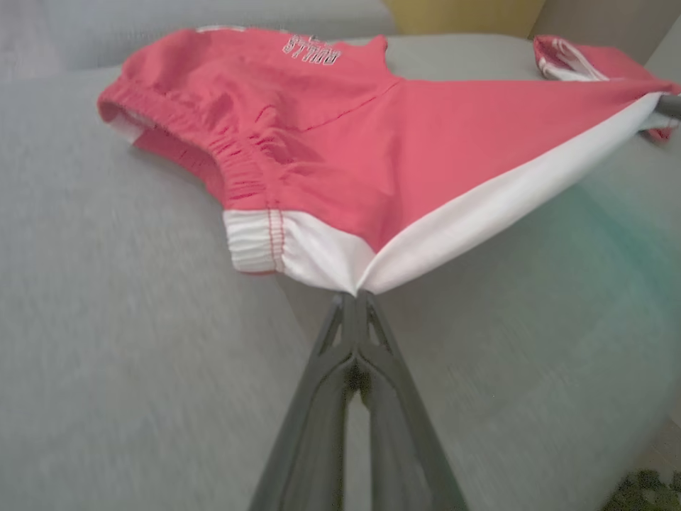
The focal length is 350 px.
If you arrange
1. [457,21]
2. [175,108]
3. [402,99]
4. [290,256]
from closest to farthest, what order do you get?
[290,256]
[175,108]
[402,99]
[457,21]

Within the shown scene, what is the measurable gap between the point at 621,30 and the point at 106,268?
3.106 feet

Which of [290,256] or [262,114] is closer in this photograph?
[290,256]

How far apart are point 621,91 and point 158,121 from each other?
0.938ft

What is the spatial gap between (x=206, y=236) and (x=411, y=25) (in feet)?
2.341

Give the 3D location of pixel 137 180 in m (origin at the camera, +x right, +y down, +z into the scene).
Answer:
(-0.120, -0.045, 0.211)

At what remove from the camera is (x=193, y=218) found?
19.7 cm

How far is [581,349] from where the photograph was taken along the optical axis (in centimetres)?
19.4

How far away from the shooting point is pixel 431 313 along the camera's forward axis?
0.607 ft

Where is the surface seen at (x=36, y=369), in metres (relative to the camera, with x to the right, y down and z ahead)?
(-0.124, 0.047, 0.140)

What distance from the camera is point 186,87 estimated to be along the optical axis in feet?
0.747

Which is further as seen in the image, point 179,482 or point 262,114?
point 262,114

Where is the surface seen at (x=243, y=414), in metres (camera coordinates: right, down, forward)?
(-0.040, 0.066, 0.142)

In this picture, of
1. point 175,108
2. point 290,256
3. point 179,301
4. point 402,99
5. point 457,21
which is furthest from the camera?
point 457,21

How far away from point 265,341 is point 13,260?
0.130 metres

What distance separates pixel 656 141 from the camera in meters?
0.373

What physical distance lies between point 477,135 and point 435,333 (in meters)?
0.137

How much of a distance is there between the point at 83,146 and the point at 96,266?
10.4 cm

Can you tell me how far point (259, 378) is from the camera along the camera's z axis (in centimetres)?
15.1

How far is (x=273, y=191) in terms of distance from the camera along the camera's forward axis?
0.140 metres

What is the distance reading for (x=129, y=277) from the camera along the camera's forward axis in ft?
0.558

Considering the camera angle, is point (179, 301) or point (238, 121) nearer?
point (179, 301)

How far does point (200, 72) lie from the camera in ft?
0.796
